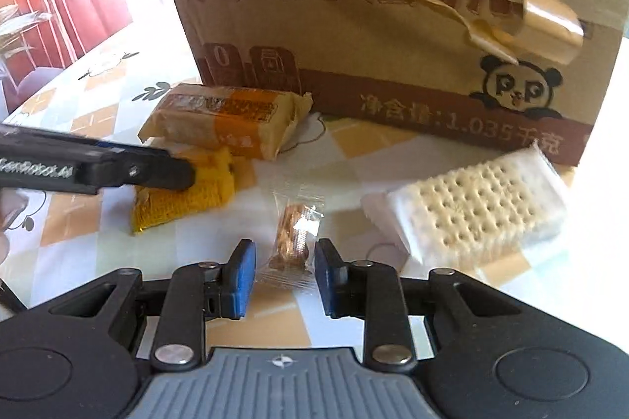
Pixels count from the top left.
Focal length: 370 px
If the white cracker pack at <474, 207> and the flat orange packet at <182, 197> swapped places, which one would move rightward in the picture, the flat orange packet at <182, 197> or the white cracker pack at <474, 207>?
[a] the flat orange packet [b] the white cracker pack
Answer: [a]
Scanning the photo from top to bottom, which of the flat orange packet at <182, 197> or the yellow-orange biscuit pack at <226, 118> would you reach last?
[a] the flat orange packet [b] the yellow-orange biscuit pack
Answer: [a]
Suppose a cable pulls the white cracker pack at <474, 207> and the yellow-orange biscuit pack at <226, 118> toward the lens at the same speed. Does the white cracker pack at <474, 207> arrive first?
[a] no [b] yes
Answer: [b]
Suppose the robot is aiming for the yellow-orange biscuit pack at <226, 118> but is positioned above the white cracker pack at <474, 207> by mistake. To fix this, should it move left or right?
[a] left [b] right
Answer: [a]
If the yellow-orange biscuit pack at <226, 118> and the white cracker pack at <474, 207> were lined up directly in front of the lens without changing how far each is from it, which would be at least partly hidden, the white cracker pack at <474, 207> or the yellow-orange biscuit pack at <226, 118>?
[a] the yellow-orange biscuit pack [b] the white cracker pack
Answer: [a]
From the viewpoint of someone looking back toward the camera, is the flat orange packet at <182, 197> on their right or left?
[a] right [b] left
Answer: [a]
